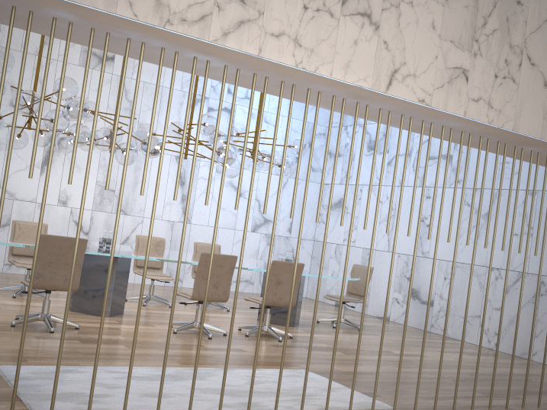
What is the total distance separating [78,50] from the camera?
1180 cm

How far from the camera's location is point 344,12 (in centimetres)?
488

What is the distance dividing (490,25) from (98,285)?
5.37m

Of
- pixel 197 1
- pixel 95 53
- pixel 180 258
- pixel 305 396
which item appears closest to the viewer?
pixel 197 1

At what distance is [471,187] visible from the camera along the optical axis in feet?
37.3

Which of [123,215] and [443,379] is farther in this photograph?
[123,215]

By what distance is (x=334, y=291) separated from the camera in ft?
45.8

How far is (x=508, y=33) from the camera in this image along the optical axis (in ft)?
19.2

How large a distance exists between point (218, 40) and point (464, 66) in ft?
7.45

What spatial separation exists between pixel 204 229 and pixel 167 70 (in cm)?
316

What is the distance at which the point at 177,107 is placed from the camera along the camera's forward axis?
12.9 m

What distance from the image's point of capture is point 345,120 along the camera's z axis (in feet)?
47.3

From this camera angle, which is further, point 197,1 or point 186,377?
point 186,377

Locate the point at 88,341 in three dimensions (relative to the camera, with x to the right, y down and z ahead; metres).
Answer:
(-1.85, 1.37, 6.72)

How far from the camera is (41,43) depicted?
8058mm

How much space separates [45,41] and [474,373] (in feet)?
28.2

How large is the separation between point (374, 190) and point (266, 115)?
272cm

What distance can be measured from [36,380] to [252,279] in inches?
359

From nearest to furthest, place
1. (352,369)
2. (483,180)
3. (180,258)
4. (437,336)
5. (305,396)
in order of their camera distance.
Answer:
(180,258) → (305,396) → (483,180) → (352,369) → (437,336)

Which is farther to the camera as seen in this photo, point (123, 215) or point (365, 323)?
point (123, 215)

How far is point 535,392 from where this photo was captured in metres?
7.50

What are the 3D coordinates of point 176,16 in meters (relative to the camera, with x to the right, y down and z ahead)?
(-0.60, -1.17, 4.18)

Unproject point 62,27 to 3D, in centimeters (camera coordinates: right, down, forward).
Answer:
(-141, -118, 445)
